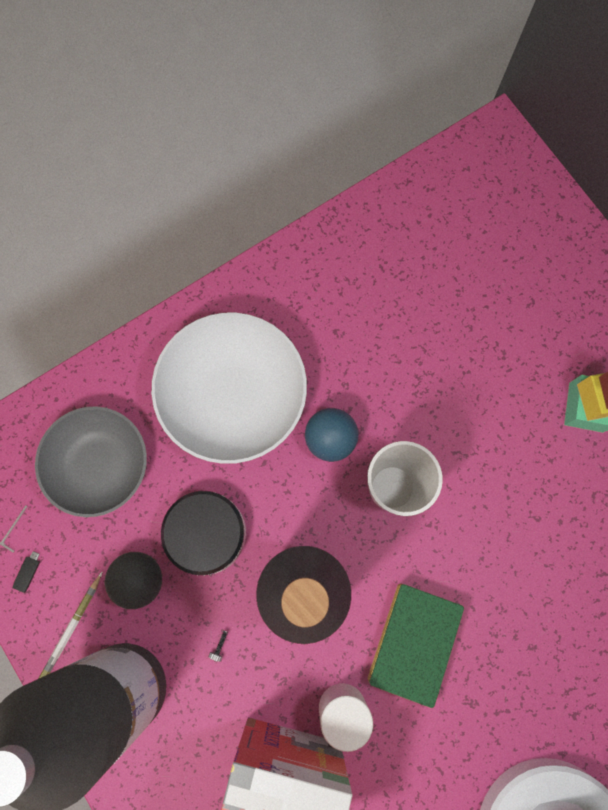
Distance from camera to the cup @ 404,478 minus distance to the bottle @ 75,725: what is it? by 11.3 in
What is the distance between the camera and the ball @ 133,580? Around 27.8 in.
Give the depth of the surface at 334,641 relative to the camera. The depth is 29.5 in.
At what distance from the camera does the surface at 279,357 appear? It's about 31.1 in away.
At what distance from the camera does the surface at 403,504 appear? It's roughly 30.5 in from the lens.
